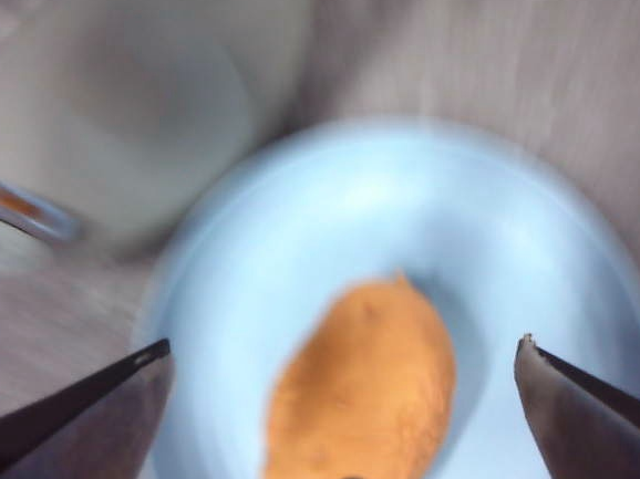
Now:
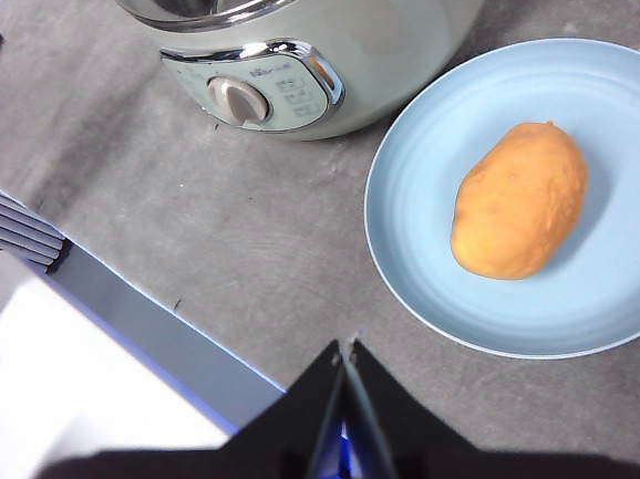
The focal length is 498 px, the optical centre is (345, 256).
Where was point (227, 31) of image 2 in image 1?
out of view
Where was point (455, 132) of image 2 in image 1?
[277, 256]
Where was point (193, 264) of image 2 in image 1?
out of view
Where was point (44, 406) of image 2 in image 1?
out of view
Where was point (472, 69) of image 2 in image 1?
[292, 166]
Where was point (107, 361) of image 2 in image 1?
out of view
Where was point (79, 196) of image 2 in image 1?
out of view
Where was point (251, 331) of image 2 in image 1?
out of view
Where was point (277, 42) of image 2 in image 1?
out of view
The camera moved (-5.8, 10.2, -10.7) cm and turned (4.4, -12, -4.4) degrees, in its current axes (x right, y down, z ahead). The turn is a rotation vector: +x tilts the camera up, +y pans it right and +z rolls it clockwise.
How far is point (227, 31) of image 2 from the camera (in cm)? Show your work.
Match in image 1: out of view, so can't triangulate
Depth ≈ 27.4 cm
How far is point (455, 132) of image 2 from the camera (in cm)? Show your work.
Match in image 1: (277, 256)
Lens distortion: small
Without the rotation = (277, 256) rotated by (-4.4, 12, 4.4) degrees = (380, 293)
Disparity in y = 293 - 132 = 161 px
Pixels from centre = 293 - 256 = 37 px
Depth = (focal length × move down - pixels from centre × move ahead) / disparity = (498 × 10.2 - 37 × (-10.7)) / 161 = (5079.6 - (-395.9)) / 161 = 5475.5 / 161 = 34.0 cm
